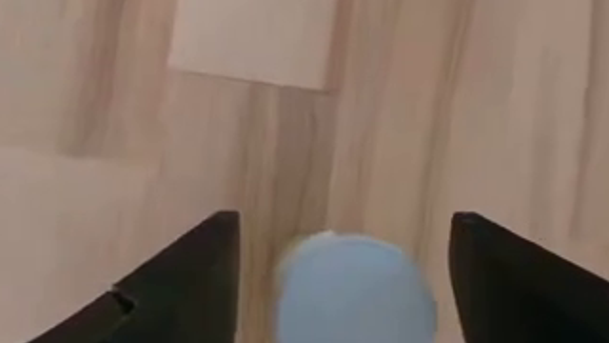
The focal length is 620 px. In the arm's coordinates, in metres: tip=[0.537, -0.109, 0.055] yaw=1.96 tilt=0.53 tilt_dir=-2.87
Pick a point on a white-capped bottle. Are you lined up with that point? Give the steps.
White-capped bottle: pixel (353, 317)
Spot straight below the gripper: (355, 235)
Offset right in the picture ≈ -0.002 m
Offset up in the picture ≈ -0.013 m
Picture right, in the arm's axes = (cos(yaw), sin(yaw)) = (cos(1.96), sin(1.96)) = (-0.379, 0.925)
Picture up, in the arm's axes = (-sin(yaw), cos(yaw)) = (-0.925, -0.379)
Move = offset right × picture right + offset up × picture up = -0.002 × (-0.379, 0.925) + (-0.013) × (-0.925, -0.379) = (0.013, 0.003) m
Target = tip + move = (0.537, -0.109) + (0.013, 0.003) = (0.550, -0.106) m
Length of the move = √(0.013² + 0.003²) = 0.013 m
Lined up (within 0.02 m)? 0.013 < 0.02, so yes
